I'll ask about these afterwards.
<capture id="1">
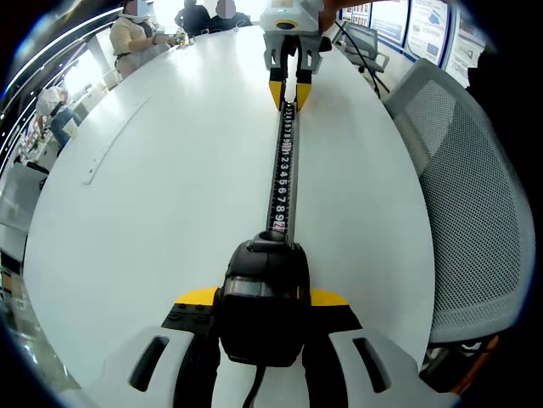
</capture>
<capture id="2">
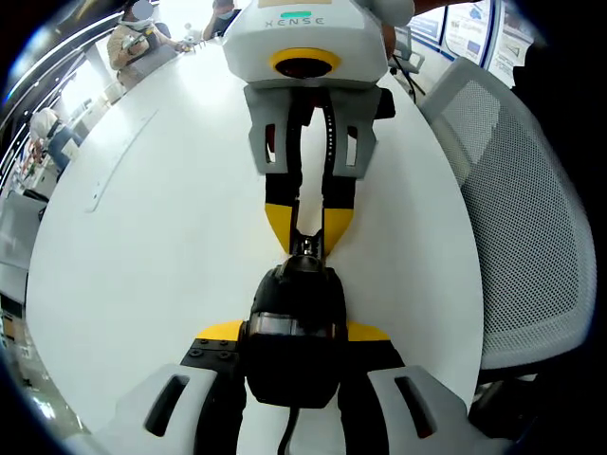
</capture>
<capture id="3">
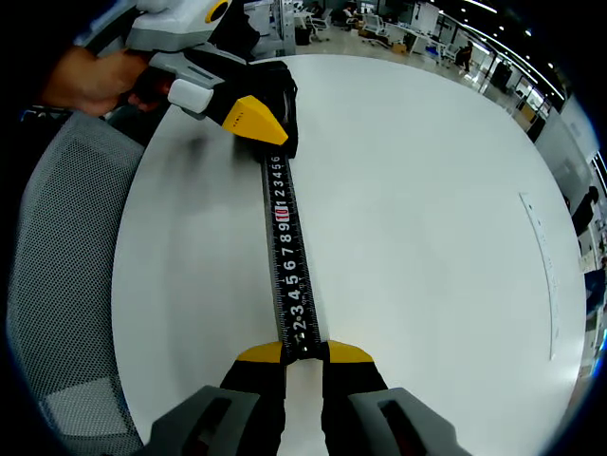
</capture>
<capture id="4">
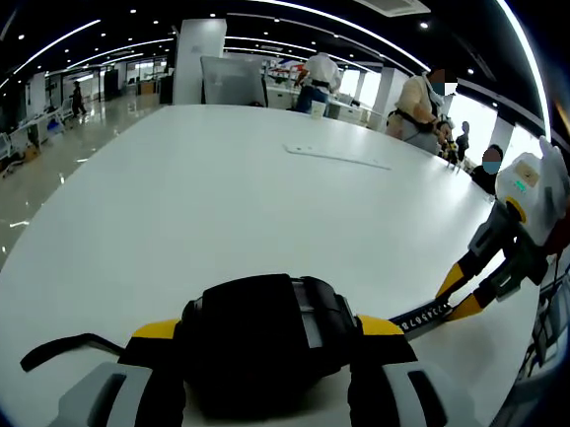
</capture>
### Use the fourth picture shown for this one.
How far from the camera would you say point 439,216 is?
38.8 cm.

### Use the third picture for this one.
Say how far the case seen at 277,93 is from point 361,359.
19.2 cm.

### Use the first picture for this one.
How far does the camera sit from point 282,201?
18.4 cm.

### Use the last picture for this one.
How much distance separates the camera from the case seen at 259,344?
6.1 cm.

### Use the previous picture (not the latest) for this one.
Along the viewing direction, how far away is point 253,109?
11.7 cm.

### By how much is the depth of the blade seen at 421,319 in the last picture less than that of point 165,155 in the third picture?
4.3 cm.

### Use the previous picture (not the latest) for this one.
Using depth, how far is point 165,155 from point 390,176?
26.6 cm.

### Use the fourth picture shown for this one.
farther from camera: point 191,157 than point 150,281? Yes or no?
Yes.

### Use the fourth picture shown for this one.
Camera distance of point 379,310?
17.3 cm.

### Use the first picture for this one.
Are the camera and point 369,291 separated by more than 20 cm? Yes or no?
No.

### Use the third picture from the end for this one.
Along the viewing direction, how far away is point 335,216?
13.5 cm.

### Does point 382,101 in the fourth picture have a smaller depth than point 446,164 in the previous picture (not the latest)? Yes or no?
No.

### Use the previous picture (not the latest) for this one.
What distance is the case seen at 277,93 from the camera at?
13.3 cm.

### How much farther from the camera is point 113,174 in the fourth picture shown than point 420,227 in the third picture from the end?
7.9 cm.

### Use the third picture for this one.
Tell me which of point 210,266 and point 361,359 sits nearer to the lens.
Point 361,359.

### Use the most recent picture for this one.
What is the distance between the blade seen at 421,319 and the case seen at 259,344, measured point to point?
17.7 cm.

